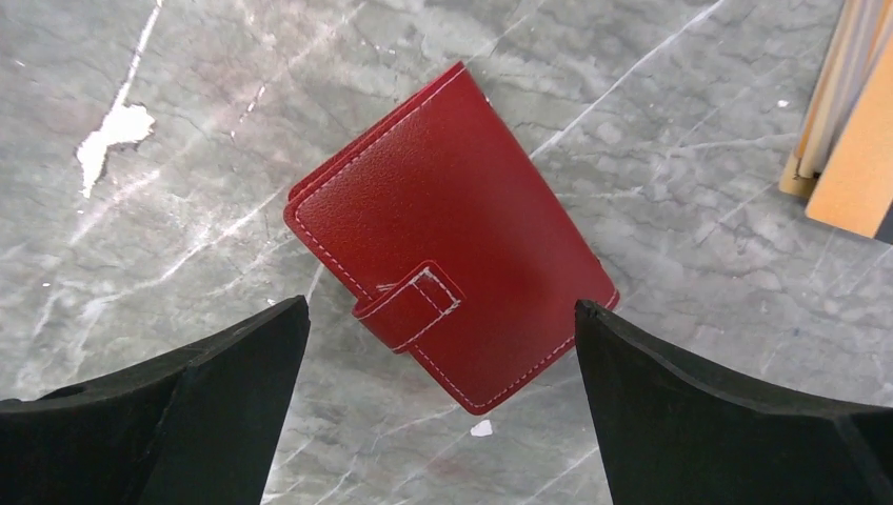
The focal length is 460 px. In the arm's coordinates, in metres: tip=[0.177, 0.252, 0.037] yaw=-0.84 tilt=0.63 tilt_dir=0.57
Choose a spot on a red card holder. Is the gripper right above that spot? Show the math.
Red card holder: at (425, 215)
Going straight down, the gripper lands at: (435, 299)
Offset right in the picture ≈ -0.002 m
Offset up in the picture ≈ 0.029 m
Picture right, in the arm's axes = (cos(yaw), sin(yaw)) = (cos(-0.84), sin(-0.84)) = (0.667, -0.745)
Picture up, in the arm's axes = (-sin(yaw), cos(yaw)) = (0.745, 0.667)
Move = offset right × picture right + offset up × picture up = -0.002 × (0.667, -0.745) + 0.029 × (0.745, 0.667) = (0.020, 0.021) m
New position = tip + move = (0.177, 0.252) + (0.020, 0.021) = (0.197, 0.273) m
Distance to move = √(0.020² + 0.021²) = 0.029 m
Lined up (within 0.02 m)? 0.029 ≥ 0.02, so no
